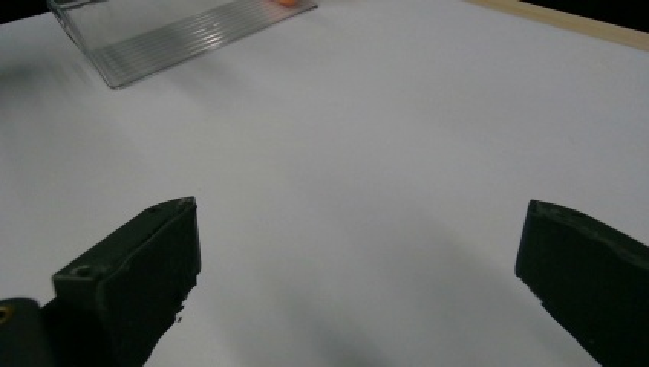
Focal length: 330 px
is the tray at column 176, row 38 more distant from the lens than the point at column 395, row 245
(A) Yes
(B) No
(A) Yes
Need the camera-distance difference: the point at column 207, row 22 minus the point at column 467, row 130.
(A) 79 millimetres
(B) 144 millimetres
(B) 144 millimetres
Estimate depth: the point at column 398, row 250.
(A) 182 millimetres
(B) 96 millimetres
(A) 182 millimetres
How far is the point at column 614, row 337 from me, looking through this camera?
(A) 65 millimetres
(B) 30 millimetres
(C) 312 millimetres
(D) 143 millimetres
(A) 65 millimetres
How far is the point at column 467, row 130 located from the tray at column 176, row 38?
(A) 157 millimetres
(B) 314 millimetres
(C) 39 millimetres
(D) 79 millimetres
(B) 314 millimetres
